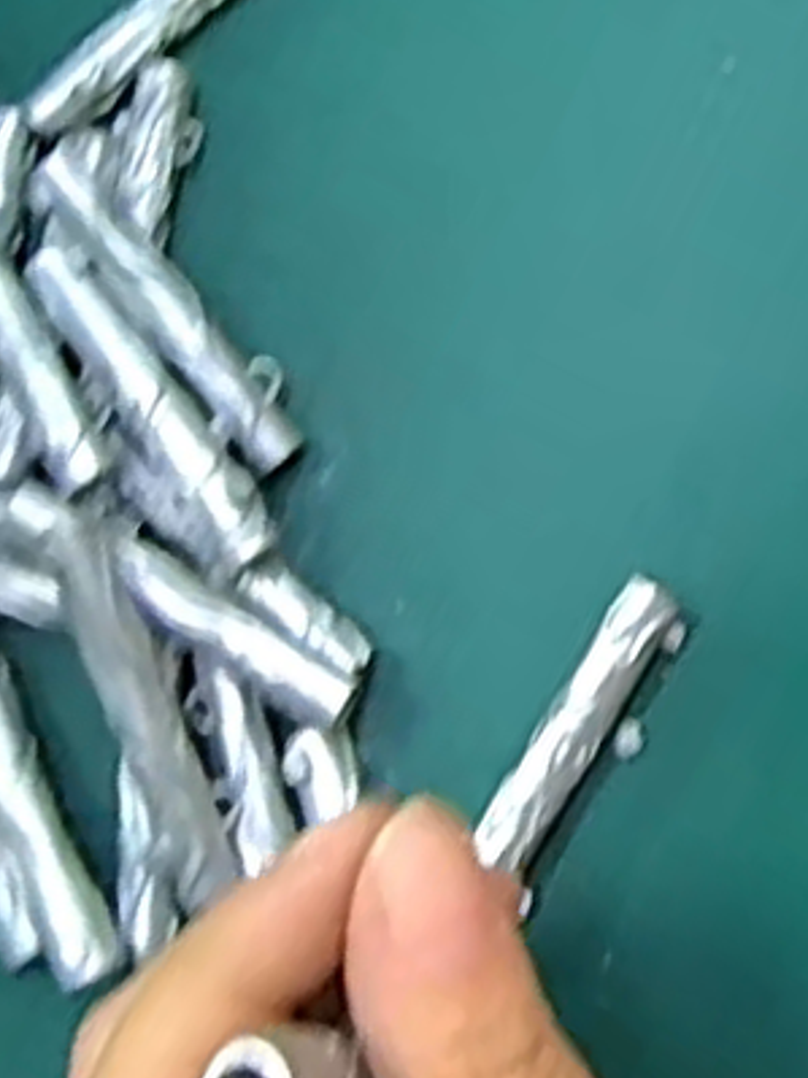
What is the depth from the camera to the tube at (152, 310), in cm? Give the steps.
Edges: (41, 162), (291, 459)
Physical size across the line of sight: about 6.3 cm
Size in the image = sqrt((291 - 41)^2 + (459 - 162)^2) = 388 px
Focal length: about 1610 px
Distance = focal length * physical size / size in the image = 1610 * 6.3 / 388 = 26.1 cm
